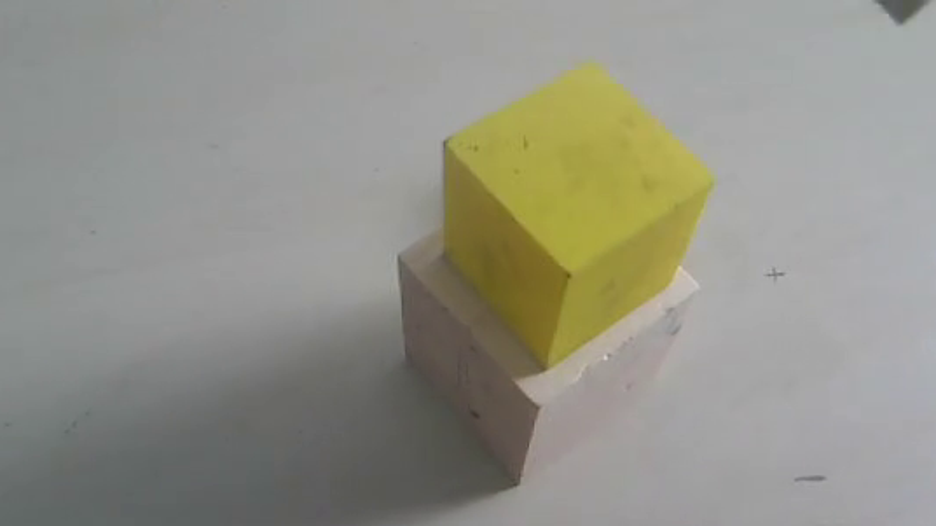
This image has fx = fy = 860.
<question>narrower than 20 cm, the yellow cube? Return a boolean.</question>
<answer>true</answer>
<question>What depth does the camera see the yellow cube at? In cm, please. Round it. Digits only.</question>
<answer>25</answer>
